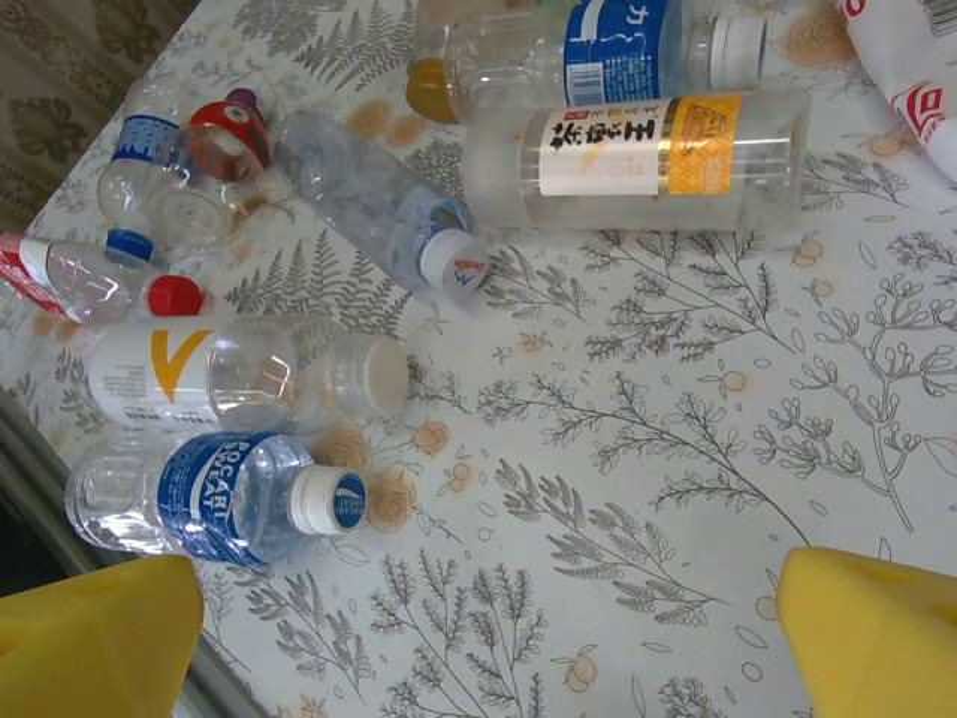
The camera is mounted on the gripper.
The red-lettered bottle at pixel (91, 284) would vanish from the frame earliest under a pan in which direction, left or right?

right

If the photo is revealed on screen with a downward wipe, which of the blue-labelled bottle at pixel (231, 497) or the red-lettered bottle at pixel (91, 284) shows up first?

the red-lettered bottle

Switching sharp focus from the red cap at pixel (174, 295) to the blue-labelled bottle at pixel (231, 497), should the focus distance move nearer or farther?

nearer

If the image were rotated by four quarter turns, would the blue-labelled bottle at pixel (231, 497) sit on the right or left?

left

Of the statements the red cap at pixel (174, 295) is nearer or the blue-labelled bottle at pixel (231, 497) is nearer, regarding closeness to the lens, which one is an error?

the red cap is nearer

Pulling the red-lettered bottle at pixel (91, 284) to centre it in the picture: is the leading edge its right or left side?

right

